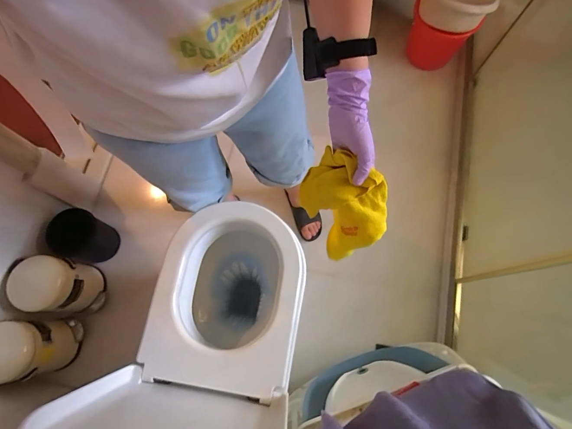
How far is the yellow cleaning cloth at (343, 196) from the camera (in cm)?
57.3
